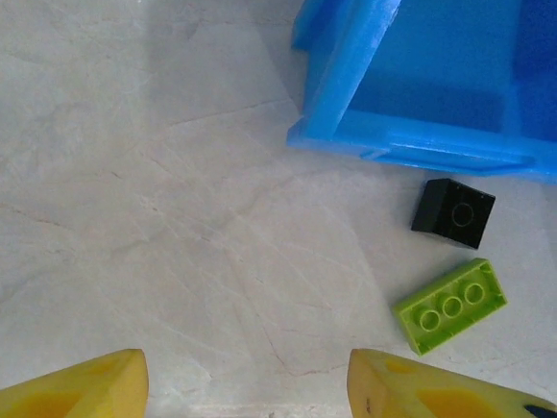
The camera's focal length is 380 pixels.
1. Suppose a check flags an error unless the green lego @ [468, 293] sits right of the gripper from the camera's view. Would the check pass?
Yes.
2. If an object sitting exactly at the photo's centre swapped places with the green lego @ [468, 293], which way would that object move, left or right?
Right.
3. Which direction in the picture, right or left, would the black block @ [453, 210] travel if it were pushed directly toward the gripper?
Left.
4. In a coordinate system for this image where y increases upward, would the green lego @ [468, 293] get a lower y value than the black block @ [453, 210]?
Yes.
